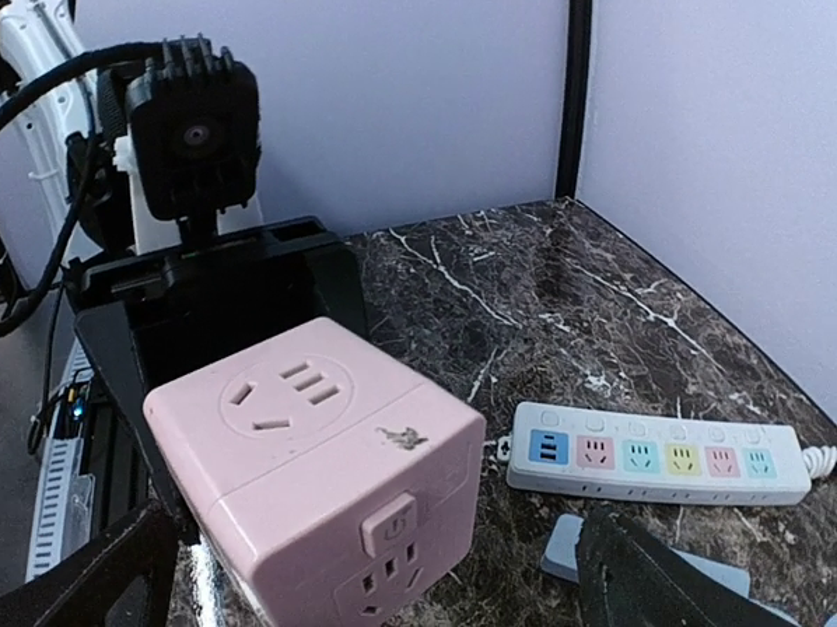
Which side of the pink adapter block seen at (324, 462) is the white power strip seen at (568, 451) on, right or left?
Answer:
Right.
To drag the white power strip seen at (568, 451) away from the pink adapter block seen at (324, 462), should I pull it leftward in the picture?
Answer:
No.
